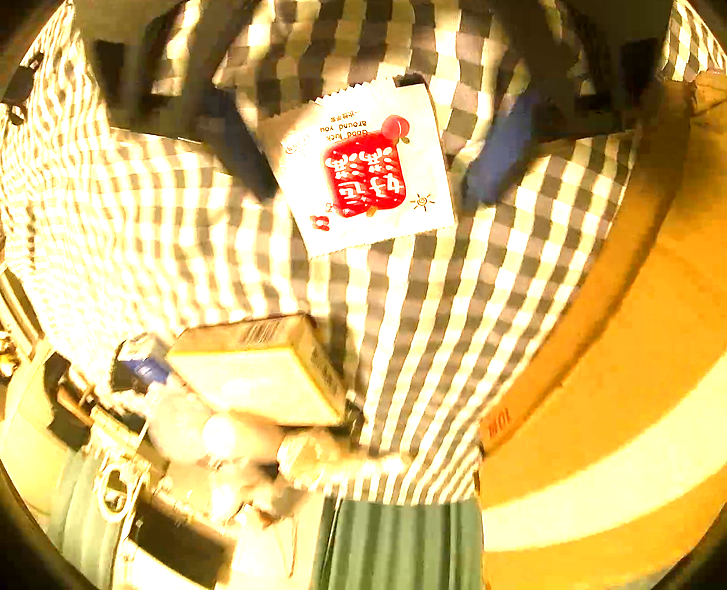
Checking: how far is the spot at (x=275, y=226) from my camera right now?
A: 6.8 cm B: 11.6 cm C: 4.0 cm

B

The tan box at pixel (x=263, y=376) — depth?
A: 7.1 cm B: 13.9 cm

B

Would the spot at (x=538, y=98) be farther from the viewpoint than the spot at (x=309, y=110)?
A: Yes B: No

B

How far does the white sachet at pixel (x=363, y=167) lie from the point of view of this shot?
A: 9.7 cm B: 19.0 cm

A

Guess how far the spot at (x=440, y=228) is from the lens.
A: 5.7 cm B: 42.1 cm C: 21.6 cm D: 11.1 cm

D

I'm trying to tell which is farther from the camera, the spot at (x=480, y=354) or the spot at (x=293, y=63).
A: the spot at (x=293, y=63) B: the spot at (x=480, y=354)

B

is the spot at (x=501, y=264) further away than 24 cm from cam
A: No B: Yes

A

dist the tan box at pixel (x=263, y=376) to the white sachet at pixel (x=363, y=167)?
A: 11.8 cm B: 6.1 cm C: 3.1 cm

A

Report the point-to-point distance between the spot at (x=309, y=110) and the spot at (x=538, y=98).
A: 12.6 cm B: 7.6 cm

B

